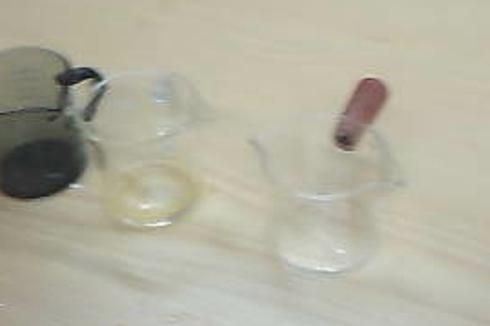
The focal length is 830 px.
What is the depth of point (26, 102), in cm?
44.9
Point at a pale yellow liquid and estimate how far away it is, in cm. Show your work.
Position in the image: (146, 193)
Opposite edges: (104, 193), (197, 193)
Span in pixels = 197 - 104 = 93 px
Actual span ≈ 5.1 cm
Depth = focal length · actual span / span in pixels = 830 · 5.1 / 93 = 45.5 cm
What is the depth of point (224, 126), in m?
0.49
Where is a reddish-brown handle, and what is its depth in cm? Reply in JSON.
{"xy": [368, 97], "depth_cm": 43.9}
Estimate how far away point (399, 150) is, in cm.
47.3
